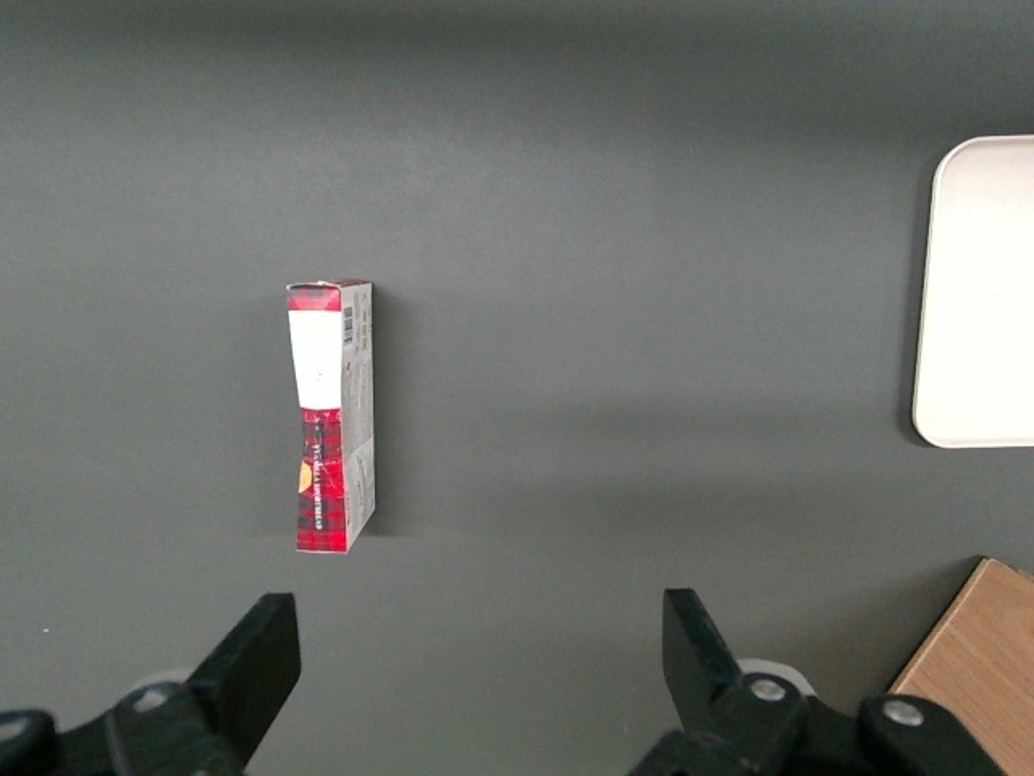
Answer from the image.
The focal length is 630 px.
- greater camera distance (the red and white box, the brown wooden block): brown wooden block
